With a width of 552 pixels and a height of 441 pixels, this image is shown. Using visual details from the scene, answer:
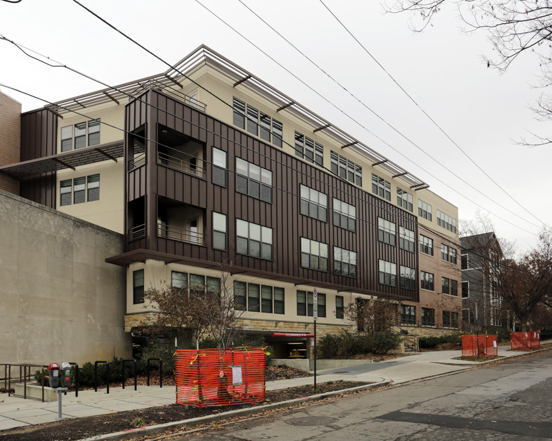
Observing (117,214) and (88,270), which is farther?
(117,214)

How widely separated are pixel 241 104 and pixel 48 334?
52.3 feet

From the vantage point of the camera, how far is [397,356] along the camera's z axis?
30.1 m

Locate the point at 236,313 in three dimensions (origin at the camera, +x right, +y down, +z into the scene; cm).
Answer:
(-200, 477, 2686)

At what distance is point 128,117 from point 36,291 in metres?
9.56

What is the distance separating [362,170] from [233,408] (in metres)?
30.2

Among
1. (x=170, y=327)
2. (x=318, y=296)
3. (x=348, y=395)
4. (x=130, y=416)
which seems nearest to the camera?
(x=130, y=416)

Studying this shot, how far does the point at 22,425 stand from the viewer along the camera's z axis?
10.4 meters

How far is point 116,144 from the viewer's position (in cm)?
2656

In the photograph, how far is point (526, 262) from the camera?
4318 centimetres

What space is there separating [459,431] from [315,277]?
78.3ft

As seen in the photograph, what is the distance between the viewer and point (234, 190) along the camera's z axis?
27850 millimetres

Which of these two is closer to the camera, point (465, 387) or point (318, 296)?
point (465, 387)

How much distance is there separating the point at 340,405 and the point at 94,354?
13.5 metres

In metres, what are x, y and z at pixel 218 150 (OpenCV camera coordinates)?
(-2.96, -3.62, 27.21)

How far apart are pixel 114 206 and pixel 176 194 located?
188 inches

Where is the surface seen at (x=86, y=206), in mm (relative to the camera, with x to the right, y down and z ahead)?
(-10256, -772, 28483)

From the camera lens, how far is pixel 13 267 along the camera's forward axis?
19539mm

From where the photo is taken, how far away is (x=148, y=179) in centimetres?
2340

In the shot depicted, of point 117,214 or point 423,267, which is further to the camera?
point 423,267

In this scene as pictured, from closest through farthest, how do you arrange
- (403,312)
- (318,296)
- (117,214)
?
1. (117,214)
2. (318,296)
3. (403,312)

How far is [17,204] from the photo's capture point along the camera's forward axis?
20121 mm

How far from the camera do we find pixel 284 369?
2212 centimetres
